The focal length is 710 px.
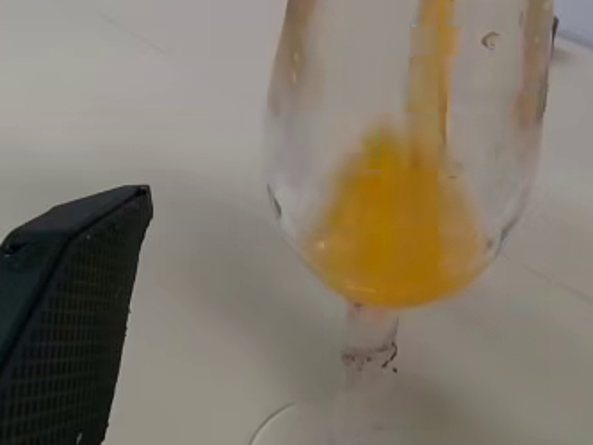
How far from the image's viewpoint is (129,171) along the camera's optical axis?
408 mm

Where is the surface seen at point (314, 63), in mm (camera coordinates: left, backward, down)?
(-4, -162, -37)

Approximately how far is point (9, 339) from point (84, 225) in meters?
0.019

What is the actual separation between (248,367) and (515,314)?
0.130 metres

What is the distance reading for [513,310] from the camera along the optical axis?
334 mm

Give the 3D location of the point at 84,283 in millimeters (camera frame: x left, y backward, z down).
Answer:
(23, -79, 7)

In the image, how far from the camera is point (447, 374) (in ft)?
0.972

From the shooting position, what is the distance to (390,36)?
14.9cm

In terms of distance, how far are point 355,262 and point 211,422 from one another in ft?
0.358

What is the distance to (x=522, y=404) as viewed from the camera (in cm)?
28.6

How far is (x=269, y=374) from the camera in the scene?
28.8 centimetres

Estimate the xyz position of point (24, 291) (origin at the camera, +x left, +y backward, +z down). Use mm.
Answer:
(27, -71, 7)

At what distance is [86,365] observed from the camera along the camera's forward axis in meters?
0.080

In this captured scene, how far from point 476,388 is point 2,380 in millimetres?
254

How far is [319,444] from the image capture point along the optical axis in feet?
0.859

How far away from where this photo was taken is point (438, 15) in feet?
0.478

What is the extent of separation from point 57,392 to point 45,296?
0.010m
